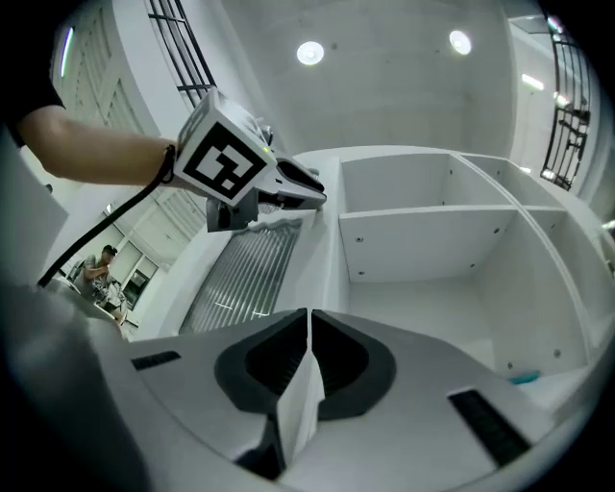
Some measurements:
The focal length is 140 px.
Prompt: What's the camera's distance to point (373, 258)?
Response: about 32.0 cm

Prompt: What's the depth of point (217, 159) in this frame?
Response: about 9.4 cm

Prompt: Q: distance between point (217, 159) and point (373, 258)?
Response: about 33.2 cm

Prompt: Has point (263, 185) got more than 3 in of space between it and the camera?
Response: yes

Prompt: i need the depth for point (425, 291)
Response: about 32.4 cm

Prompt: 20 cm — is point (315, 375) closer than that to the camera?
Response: yes

